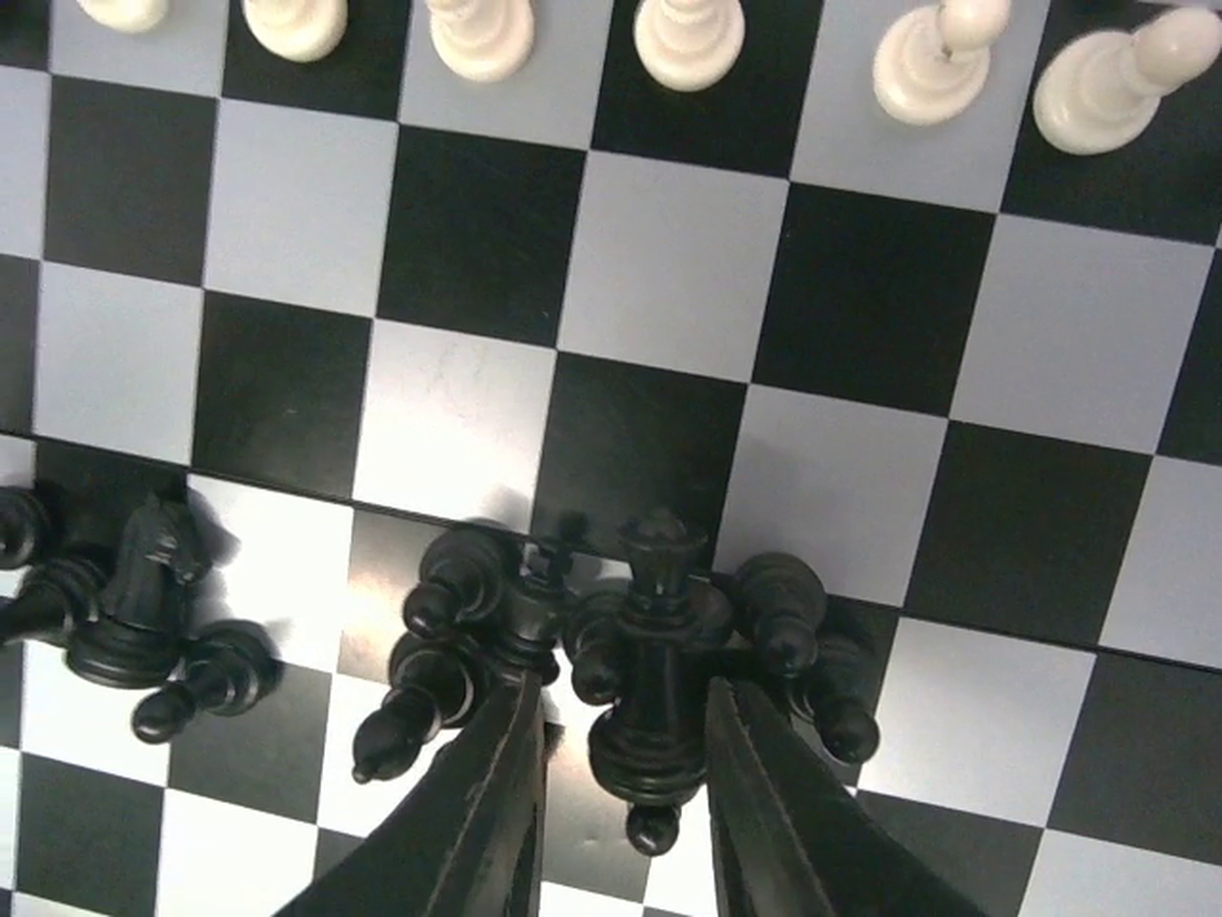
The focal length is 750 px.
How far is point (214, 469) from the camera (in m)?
0.133
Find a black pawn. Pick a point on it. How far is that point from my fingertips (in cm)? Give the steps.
Where the fingertips would meet: pixel (624, 720), depth ≈ 9.6 cm
Black pawn: pixel (231, 669), depth ≈ 13.0 cm
Forward = object depth - fingertip depth = 13.0 - 9.6 = 3.4 cm
Right of the fingertips ≈ -6.8 cm
Down from the fingertips ≈ 0.3 cm
Distance = sqrt(forward^2 + right^2 + down^2) = sqrt(3.4^2 + (-6.8)^2 + 0.3^2) = 7.6 cm
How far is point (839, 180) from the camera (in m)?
0.113
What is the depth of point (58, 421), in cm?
13.6
